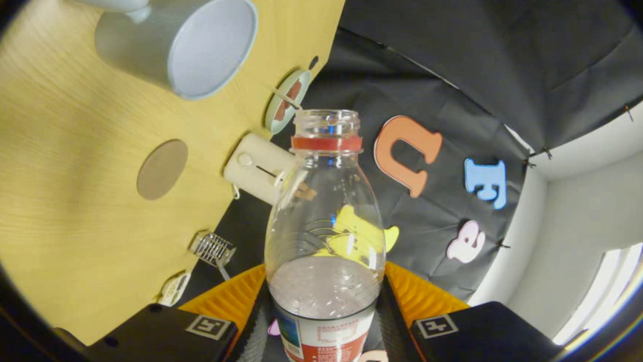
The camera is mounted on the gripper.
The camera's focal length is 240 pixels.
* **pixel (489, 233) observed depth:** 1.13 m
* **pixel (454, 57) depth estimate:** 0.87 m
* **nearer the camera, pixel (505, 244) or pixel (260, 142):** Pixel (260, 142)
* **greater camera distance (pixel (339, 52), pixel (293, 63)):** Pixel (339, 52)
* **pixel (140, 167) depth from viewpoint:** 0.24 m
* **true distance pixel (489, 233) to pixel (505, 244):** 0.25 m
